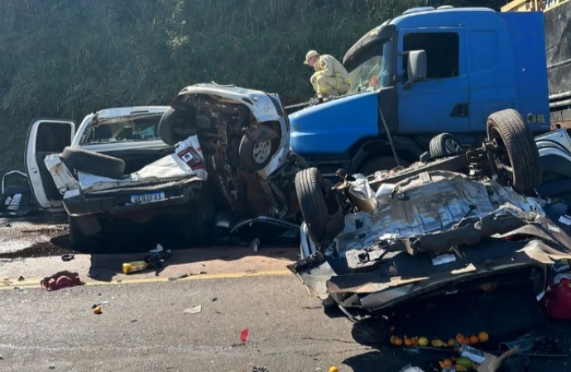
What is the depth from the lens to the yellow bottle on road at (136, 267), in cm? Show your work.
Edge pixels: (121, 268), (148, 265)
True size across the line of sight ~ 28.6 cm
Size in the image = sqrt((148 - 121)**2 + (268 - 265)**2) = 27 px
Focal length ~ 620 px
Depth = focal length * true size / size in the image = 620 * 28.6 / 27 = 656.7 cm
